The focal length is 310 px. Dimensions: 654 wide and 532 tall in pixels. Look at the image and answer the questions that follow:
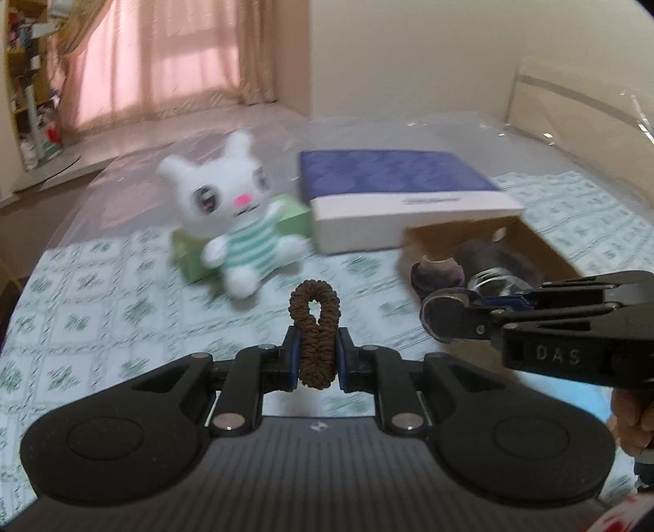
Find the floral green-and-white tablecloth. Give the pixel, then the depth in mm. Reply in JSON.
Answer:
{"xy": [102, 311], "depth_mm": 315}

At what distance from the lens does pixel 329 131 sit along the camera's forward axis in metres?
0.925

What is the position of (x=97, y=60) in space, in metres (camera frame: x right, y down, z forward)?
(-1.299, -1.165, 1.135)

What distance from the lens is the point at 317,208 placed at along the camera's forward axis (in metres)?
0.408

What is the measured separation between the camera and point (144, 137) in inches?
45.13

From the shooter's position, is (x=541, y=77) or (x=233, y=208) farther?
(x=541, y=77)

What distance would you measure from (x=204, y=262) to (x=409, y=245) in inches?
9.22

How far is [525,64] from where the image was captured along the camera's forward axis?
1.183m

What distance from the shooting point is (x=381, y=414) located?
6.3 centimetres

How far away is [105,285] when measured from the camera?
355 millimetres

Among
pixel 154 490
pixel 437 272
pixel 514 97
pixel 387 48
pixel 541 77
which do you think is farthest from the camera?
pixel 514 97

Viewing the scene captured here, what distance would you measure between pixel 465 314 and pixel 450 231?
24.7 cm

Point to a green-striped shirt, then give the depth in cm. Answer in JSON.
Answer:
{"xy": [242, 233], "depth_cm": 33.2}

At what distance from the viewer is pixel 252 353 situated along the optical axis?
10.1cm

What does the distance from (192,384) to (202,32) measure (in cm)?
192.8

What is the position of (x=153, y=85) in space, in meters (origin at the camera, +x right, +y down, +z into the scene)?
(-0.952, -1.004, 1.361)

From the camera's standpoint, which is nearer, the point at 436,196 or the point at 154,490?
the point at 154,490

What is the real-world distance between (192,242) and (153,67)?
1.636 metres

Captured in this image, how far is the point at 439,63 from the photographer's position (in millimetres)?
1127
